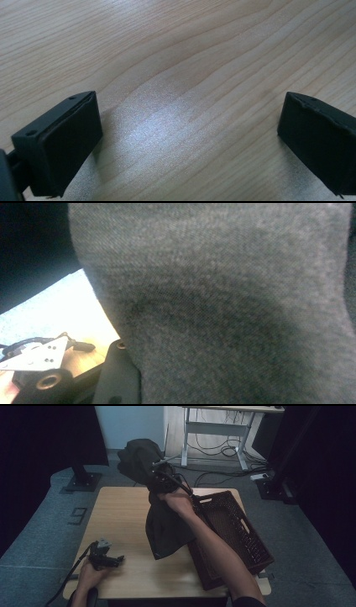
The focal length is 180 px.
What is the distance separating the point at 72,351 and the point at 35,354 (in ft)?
0.445

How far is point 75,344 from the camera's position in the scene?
0.387 metres

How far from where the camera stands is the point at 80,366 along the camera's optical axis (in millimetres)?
392

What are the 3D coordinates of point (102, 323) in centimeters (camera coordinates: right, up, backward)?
(-18.8, -5.0, -45.2)

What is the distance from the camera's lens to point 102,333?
0.436 meters

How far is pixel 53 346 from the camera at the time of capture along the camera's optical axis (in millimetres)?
303

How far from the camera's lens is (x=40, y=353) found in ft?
0.940

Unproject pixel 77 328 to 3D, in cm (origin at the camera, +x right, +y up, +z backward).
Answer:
(-24.6, -6.1, -44.6)

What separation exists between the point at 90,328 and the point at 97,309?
5.8cm

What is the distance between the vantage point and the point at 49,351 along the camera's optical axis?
0.297 m

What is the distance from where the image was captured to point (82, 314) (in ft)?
1.535

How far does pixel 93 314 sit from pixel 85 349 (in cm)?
10.0

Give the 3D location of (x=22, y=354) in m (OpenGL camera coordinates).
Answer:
(-0.231, -0.077, -0.270)

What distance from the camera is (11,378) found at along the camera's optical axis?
0.859ft

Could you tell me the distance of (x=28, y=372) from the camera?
0.884ft
